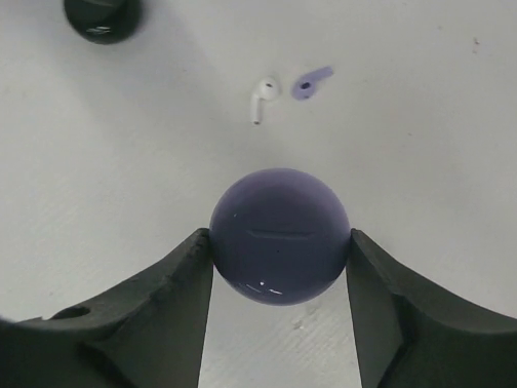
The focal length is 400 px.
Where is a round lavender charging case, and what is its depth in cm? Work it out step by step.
Location: (280, 236)
Opposite edges: (209, 237), (350, 237)
Apparent size = 350 − 209 = 141 px
Real size ≈ 4.7 cm
Distance = focal length × real size ÷ apparent size = 400 × 4.7 ÷ 141 = 13.3 cm
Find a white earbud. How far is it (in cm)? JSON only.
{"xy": [262, 97], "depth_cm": 26.3}
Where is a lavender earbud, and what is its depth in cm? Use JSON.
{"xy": [310, 84], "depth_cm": 26.3}
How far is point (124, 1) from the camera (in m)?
0.25
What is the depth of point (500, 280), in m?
0.26
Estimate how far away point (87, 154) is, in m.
0.26
